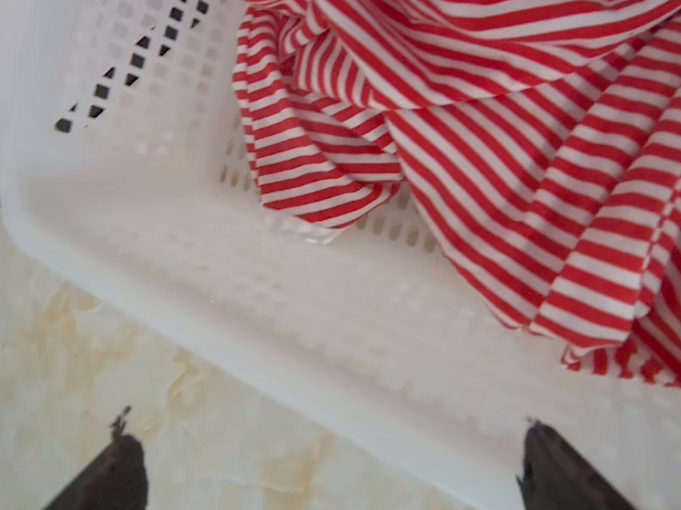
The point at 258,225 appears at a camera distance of 25.8 cm.
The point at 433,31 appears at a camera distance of 18.3 cm.
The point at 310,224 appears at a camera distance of 24.3 cm.
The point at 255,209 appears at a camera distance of 26.8 cm.
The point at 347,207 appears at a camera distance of 23.4 cm.
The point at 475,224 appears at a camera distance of 19.3 cm.
